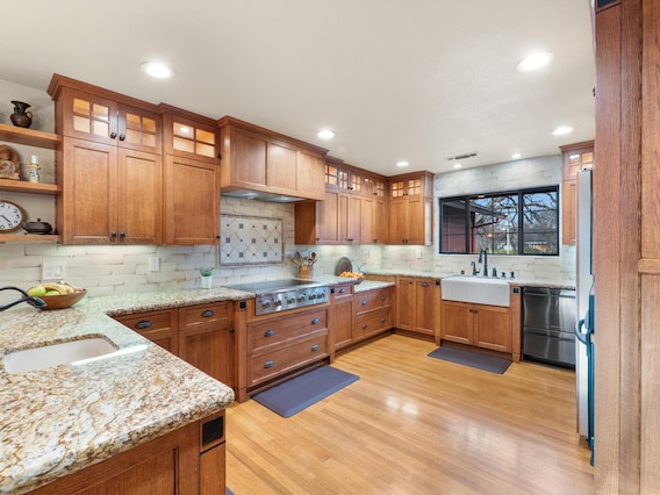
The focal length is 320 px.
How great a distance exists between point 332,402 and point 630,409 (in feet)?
6.94

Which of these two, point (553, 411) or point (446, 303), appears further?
point (446, 303)

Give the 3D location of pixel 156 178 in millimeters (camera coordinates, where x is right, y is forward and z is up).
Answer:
(-1423, 2575, 565)

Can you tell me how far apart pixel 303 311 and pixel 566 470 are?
88.5 inches

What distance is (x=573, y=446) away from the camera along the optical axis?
2.17 metres

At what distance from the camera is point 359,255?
5212 mm

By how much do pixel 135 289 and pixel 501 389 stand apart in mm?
3410

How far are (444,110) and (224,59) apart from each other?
1807 mm

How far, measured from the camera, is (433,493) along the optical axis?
175 centimetres

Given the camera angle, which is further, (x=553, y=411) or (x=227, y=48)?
(x=553, y=411)

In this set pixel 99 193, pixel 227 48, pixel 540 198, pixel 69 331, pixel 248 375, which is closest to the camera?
pixel 69 331

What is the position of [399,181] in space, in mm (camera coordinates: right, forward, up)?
(1104, 5197, 1057)

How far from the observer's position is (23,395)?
912 mm

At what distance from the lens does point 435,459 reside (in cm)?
202

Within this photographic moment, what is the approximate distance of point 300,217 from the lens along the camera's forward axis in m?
4.12

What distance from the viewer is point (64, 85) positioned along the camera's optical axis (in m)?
2.10

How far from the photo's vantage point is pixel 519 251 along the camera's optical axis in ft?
14.3

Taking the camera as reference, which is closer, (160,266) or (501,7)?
(501,7)

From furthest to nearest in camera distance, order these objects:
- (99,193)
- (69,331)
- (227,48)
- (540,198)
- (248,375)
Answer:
(540,198), (248,375), (99,193), (227,48), (69,331)

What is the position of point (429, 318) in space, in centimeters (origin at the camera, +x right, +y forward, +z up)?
(135, 444, -98)

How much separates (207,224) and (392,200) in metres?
3.27

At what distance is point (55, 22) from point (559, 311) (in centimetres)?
468

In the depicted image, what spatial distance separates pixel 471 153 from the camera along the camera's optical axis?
4.01 m
